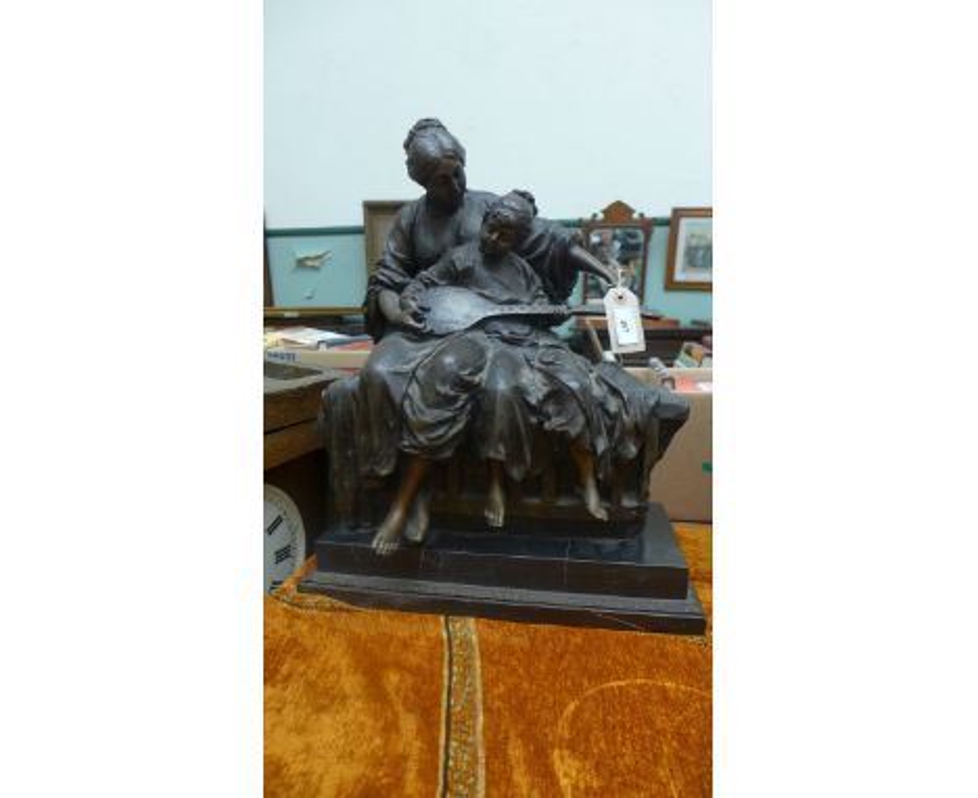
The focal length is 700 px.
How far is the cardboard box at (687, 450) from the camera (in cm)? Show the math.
Endpoints: (675, 368), (674, 520)
Actual size ~ 16.1 cm
Apparent size = sqrt((675 - 674)**2 + (520 - 368)**2) = 152 px
Depth = focal length * actual size / apparent size = 700 * 16.1 / 152 = 74.1 cm
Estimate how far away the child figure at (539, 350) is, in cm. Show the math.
Endpoints: (499, 196), (499, 528)
Actual size ~ 24.6 cm
Apparent size = 528 - 196 = 332 px
Depth = focal length * actual size / apparent size = 700 * 24.6 / 332 = 51.9 cm
